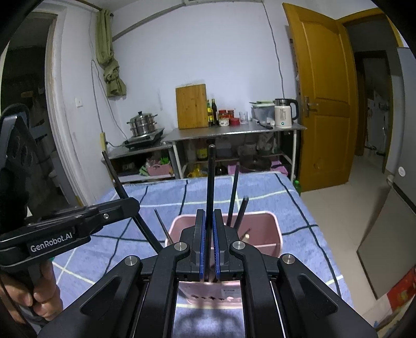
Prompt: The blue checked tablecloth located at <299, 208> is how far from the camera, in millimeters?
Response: Approx. 370 mm.

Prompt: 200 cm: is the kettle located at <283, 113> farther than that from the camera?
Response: No.

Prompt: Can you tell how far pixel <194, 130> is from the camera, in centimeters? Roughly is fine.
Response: Approx. 145 cm.

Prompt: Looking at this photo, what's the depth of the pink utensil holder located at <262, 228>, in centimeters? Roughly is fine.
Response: Approx. 22 cm.

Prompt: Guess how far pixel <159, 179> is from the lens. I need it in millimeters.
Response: Approx. 1373 mm.

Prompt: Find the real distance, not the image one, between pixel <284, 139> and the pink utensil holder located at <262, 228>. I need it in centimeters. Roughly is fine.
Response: Approx. 151 cm.

